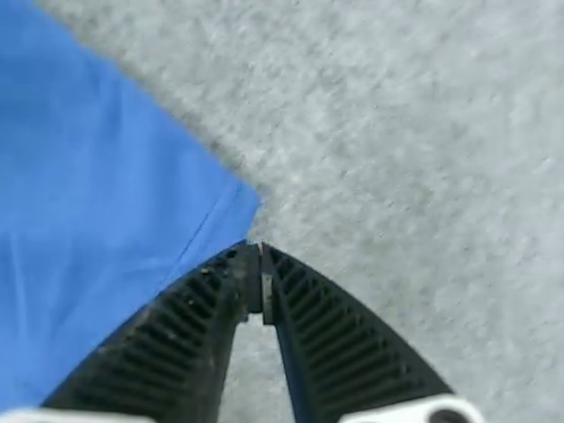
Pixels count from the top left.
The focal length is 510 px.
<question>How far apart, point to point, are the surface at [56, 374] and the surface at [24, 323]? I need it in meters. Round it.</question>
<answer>0.03 meters.</answer>
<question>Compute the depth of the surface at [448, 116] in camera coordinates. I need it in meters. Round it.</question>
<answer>0.26 meters.</answer>
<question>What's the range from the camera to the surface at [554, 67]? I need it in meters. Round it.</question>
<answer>0.28 meters.</answer>
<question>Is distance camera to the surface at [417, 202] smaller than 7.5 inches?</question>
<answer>No.</answer>
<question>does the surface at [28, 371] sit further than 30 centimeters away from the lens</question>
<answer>No.</answer>
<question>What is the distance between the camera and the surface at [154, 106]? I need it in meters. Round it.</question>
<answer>0.21 meters.</answer>
